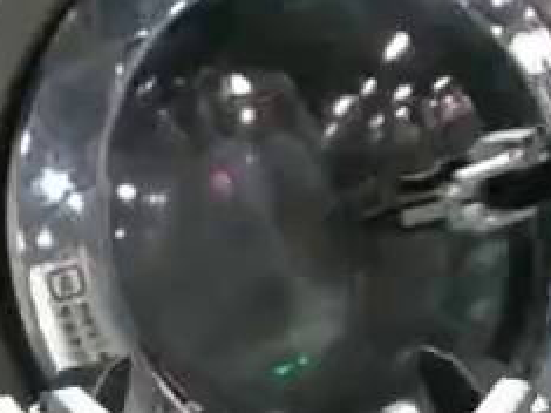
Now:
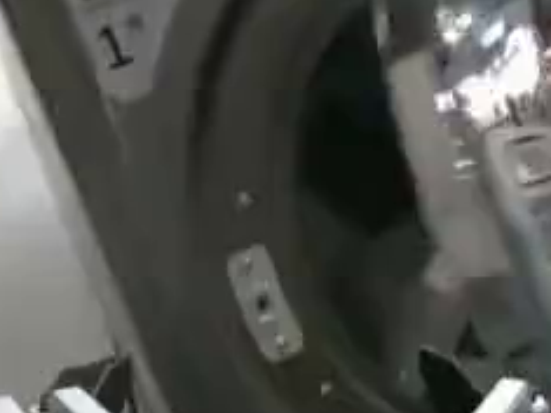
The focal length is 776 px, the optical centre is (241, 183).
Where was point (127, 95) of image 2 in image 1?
out of view
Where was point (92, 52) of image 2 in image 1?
out of view
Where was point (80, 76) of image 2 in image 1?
out of view
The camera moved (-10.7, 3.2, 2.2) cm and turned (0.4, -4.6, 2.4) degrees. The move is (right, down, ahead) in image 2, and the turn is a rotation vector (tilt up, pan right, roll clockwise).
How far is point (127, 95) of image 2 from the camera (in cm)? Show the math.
Same point in image 1: out of view, so can't triangulate
Estimated depth ≈ 58.5 cm
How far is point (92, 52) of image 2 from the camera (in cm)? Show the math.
Same point in image 1: out of view, so can't triangulate
Estimated depth ≈ 58.5 cm
